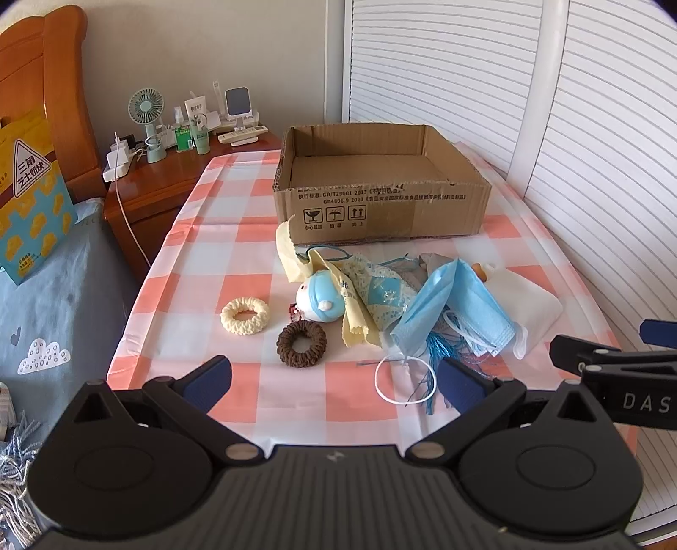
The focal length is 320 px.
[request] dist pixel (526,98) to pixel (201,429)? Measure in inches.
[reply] approx. 26.4 in
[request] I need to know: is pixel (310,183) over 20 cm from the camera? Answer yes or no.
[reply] yes
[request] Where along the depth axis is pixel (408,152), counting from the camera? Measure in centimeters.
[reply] approx. 54.0 cm
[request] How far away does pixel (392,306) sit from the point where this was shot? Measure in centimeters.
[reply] approx. 27.8 cm
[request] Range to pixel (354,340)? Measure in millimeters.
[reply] approx. 274 mm
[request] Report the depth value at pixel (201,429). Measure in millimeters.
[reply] approx. 66 mm
